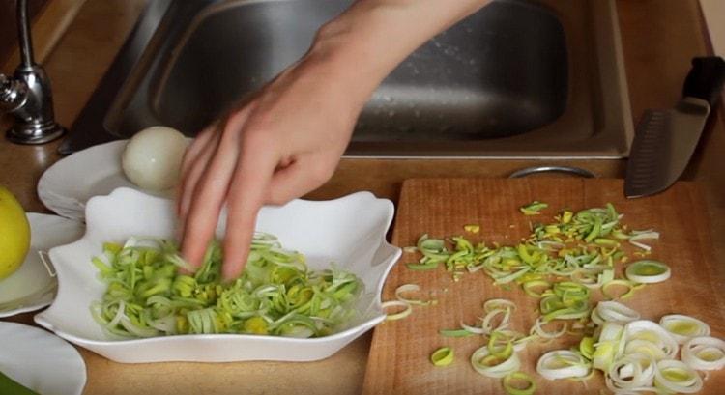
The direct distance between the spot at pixel x=711, y=328 and the white ceramic dish located at x=293, y=229 works out to 0.29 metres.
The range from the camera to the white ceramic dish located at x=293, y=229 is 1.23 metres.
The picture puts the peeled white onion located at x=154, y=157 at a depth of 1.29 metres.
From where the picture was taken, the spot at pixel x=668, y=162 is about 1.31 metres away.
The spot at pixel x=422, y=273 is at a depth of 1.20 metres.
